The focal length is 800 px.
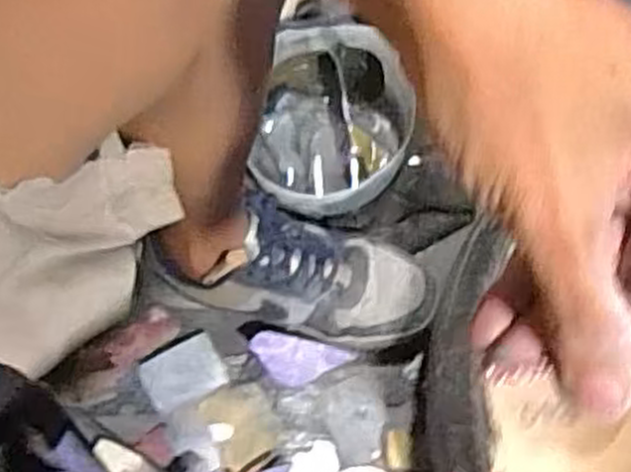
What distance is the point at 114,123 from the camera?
372mm

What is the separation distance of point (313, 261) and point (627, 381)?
17.88 inches

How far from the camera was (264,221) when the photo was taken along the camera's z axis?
0.649 m

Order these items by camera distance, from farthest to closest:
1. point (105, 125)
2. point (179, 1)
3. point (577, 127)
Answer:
1. point (105, 125)
2. point (179, 1)
3. point (577, 127)

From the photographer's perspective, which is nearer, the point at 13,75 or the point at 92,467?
the point at 13,75

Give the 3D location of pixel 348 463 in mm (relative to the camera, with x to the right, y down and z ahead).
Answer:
(29, 199, 695)

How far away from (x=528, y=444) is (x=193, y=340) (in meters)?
0.507

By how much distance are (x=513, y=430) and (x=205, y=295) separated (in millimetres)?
463

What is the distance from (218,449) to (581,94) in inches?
22.16

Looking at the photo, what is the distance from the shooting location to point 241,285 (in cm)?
64.9

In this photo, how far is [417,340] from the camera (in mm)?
708

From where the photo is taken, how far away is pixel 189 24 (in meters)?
0.327

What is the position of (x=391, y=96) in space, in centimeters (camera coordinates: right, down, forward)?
(7.1, -13.0, 74.6)

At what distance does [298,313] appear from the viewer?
674 mm

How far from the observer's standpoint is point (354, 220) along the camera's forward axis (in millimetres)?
750

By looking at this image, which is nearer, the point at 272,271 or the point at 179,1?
the point at 179,1

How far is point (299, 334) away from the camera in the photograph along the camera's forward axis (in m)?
0.700

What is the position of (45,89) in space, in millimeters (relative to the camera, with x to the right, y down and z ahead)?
(-115, -62, 343)

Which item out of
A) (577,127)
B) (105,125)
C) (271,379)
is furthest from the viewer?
(271,379)

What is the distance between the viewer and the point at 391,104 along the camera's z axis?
2.473ft

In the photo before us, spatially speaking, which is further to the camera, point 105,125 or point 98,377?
point 98,377

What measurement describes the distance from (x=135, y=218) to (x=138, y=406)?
28.3 cm
